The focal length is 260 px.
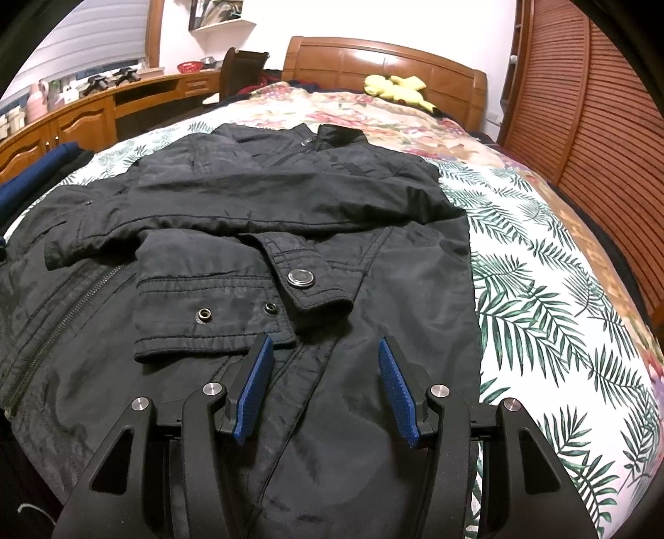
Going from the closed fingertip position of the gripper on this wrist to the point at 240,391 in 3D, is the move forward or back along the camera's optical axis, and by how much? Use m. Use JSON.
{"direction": "back", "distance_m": 0.053}

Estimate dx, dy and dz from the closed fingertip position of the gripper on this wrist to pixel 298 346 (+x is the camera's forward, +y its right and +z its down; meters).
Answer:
(0.005, -0.015, 0.002)

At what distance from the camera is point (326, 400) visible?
0.365ft

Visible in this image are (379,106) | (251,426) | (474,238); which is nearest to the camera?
(251,426)

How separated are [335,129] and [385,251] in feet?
1.18

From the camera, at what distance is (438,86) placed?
1.25 m

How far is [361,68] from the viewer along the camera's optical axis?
1.32 m

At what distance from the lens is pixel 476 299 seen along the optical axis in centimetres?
20.1

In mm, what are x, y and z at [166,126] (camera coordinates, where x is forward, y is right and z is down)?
(1059, -898, -845)

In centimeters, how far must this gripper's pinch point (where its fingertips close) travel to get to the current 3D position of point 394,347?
3.9

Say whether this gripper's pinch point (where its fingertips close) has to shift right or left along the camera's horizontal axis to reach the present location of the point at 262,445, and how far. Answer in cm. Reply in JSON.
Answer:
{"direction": "left", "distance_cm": 2.6}

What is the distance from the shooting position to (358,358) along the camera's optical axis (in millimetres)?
134

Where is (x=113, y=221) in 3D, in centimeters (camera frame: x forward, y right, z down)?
(15.4, -17.5, -4.5)

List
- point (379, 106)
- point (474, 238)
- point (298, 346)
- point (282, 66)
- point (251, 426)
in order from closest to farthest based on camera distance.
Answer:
1. point (251, 426)
2. point (298, 346)
3. point (474, 238)
4. point (379, 106)
5. point (282, 66)

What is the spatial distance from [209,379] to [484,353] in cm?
18.0

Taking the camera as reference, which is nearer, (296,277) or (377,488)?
(377,488)

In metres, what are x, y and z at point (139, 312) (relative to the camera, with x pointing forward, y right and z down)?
(0.113, -0.103, 0.021)

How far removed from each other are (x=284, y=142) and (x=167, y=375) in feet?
1.55

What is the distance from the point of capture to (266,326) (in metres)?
0.14

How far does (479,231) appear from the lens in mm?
292

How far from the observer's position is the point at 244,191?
0.22 metres

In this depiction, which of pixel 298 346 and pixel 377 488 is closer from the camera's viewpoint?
pixel 377 488

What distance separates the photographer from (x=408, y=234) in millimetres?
235

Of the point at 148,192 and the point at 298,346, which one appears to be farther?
the point at 148,192

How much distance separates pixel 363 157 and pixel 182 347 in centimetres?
41.2

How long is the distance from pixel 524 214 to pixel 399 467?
1.442 feet

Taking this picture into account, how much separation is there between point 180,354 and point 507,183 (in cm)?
62.8
